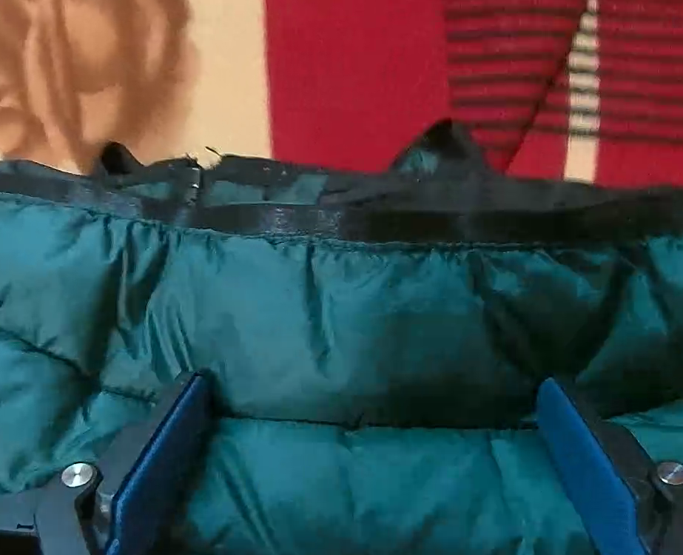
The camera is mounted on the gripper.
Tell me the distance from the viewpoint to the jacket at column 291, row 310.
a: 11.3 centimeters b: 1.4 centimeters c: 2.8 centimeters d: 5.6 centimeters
a: 11.3 centimeters
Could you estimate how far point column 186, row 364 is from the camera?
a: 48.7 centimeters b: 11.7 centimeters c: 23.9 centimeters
b: 11.7 centimeters
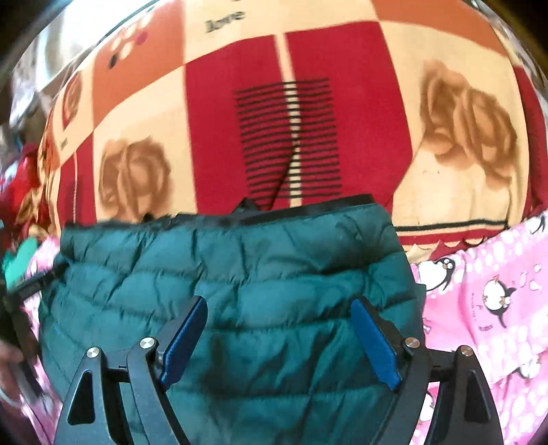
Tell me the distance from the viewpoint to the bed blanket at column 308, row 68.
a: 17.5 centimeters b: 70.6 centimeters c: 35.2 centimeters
a: 17.5 centimeters
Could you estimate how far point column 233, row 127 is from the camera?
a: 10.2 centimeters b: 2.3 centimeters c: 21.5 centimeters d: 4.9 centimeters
c: 21.5 centimeters
